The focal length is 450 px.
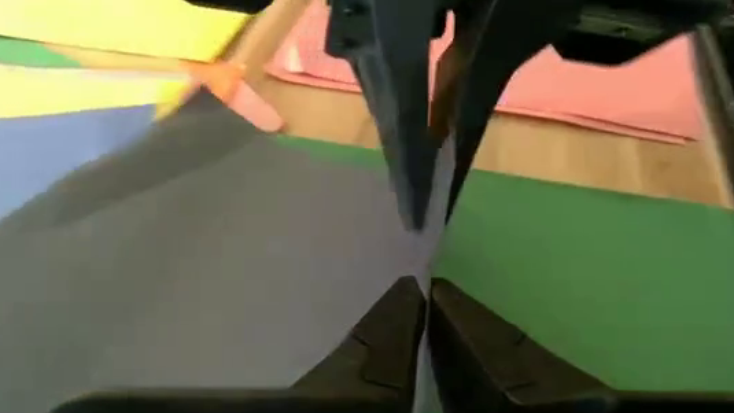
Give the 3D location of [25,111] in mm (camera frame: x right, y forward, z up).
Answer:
(-253, 335, 70)

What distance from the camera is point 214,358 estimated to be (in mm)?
215

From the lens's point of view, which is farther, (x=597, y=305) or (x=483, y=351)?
(x=597, y=305)

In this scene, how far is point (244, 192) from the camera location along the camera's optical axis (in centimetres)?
27.9

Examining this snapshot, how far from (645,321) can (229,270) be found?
219mm

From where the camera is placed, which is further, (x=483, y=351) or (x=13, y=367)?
(x=13, y=367)

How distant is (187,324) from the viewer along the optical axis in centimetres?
22.7

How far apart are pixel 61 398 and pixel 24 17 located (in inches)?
15.02

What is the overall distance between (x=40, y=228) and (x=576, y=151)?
0.337 meters

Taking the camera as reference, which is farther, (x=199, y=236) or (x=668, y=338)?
(x=199, y=236)

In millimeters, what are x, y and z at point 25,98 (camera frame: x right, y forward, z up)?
(-261, 346, 83)

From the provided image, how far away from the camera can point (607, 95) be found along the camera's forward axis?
0.321m

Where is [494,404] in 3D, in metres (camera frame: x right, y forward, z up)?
(0.018, 0.061, -0.028)

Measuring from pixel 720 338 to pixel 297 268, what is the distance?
21.7cm

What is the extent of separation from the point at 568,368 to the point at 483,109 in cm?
9.6

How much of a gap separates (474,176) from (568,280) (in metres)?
0.086

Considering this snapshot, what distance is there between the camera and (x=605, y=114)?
1.015 feet

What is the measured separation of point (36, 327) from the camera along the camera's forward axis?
0.751 ft

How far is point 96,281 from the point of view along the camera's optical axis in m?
0.244

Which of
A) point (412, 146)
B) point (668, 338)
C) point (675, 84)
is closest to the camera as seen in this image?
point (412, 146)

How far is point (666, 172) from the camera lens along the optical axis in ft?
0.904

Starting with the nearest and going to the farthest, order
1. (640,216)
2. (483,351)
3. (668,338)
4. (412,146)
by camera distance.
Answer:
(483,351), (412,146), (668,338), (640,216)

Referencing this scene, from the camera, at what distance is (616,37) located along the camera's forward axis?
0.179 m
